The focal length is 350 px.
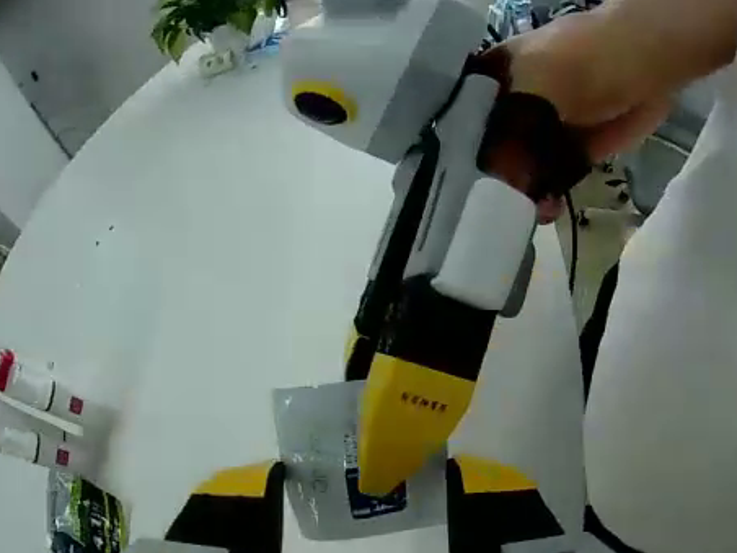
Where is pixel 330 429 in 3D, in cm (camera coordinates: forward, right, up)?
(10.8, -1.3, -5.2)

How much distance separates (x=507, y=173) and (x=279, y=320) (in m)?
0.231

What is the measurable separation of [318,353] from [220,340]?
3.68 inches

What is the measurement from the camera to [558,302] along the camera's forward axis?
0.807ft

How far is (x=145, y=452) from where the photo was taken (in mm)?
228

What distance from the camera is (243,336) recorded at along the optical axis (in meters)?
0.276

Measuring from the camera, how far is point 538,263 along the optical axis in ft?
0.882

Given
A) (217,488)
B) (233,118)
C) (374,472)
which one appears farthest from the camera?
(233,118)

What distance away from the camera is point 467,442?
0.665ft

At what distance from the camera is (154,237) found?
0.379m

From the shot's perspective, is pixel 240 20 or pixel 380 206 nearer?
pixel 380 206

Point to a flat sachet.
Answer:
(320, 455)

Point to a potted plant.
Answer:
(214, 4)

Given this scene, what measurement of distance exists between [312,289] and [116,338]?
237 mm

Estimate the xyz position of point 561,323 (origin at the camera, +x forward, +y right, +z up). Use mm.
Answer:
(236, 150, -34)

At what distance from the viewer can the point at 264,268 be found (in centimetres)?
31.3

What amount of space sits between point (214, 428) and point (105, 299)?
0.824 feet

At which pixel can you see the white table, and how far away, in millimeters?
(230, 252), 335 millimeters

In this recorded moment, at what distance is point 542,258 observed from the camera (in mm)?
271

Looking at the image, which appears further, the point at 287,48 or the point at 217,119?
the point at 217,119
